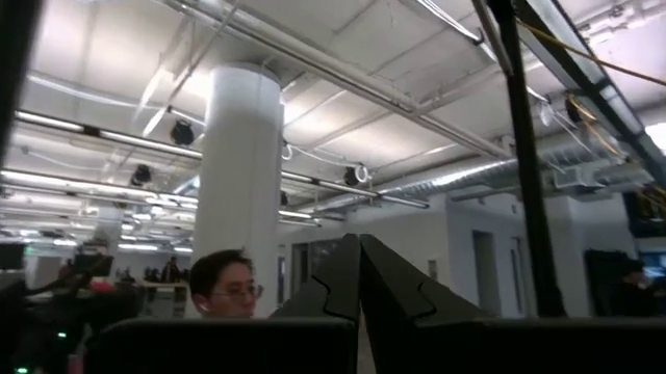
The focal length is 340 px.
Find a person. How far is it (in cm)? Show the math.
Pixel: (227, 283)
Edge pixels: (189, 284), (255, 284)
Size in the image = 255 - 189 = 66 px
True size ~ 19.9 cm
Distance from the camera = focal length * true size / size in the image = 340 * 19.9 / 66 = 102.5 cm
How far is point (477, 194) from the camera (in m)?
5.607
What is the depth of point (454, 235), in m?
5.585
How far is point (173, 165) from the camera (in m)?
5.024
